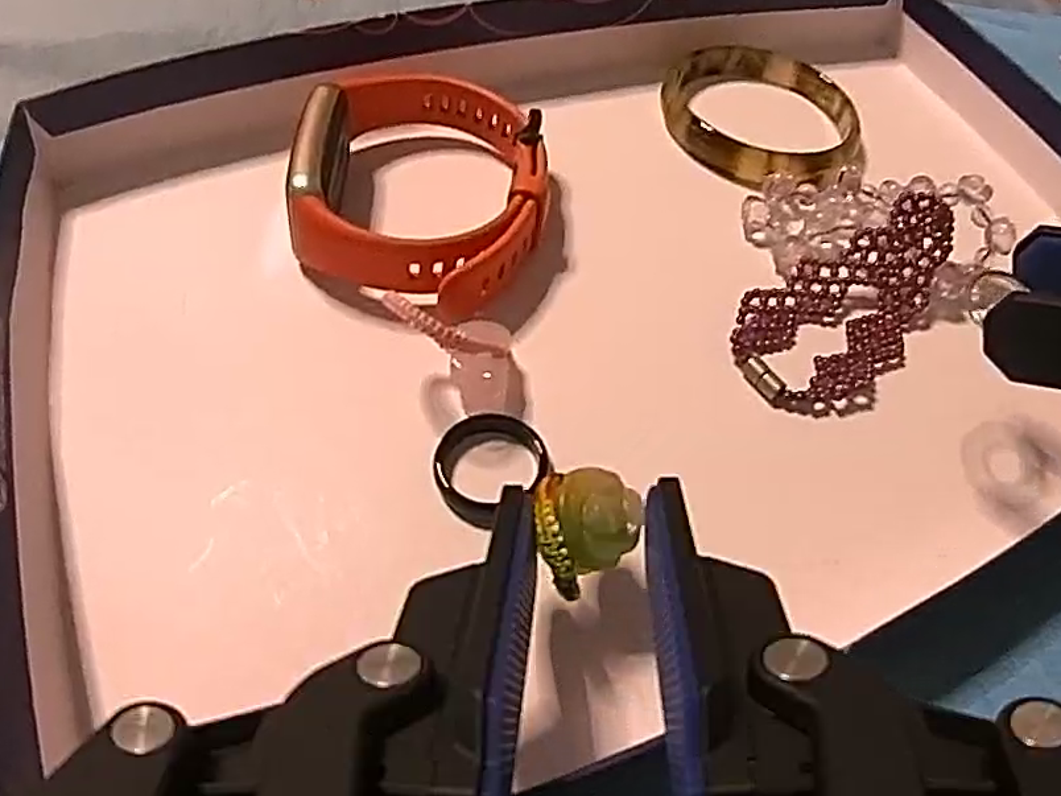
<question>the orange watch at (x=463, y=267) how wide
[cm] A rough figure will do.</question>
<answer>approximately 6 cm</answer>
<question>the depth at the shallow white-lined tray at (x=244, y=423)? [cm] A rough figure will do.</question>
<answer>approximately 16 cm</answer>
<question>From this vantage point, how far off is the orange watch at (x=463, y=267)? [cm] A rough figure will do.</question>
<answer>approximately 17 cm</answer>
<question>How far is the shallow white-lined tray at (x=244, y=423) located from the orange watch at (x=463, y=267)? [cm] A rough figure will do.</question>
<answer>approximately 6 cm</answer>
